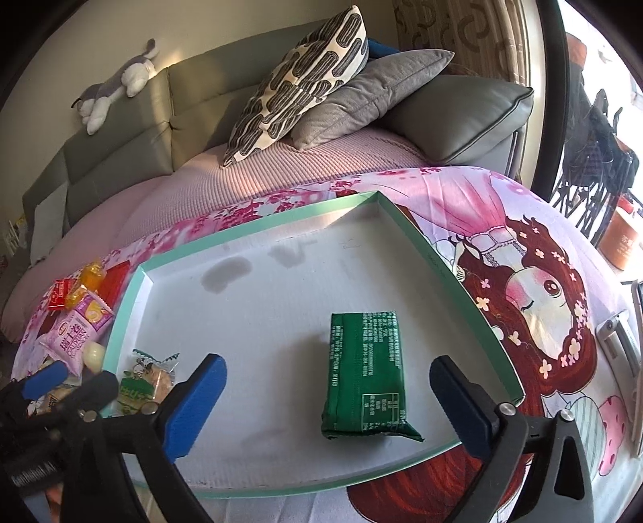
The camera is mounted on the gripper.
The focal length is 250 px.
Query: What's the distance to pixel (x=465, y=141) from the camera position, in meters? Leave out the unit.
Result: 0.337
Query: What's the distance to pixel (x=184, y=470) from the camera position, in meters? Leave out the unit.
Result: 0.112
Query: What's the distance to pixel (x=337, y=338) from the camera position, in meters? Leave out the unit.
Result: 0.140
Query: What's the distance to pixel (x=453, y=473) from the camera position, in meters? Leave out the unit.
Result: 0.095
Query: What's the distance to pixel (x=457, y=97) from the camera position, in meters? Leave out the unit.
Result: 0.325
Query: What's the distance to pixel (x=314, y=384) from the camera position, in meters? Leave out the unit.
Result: 0.150
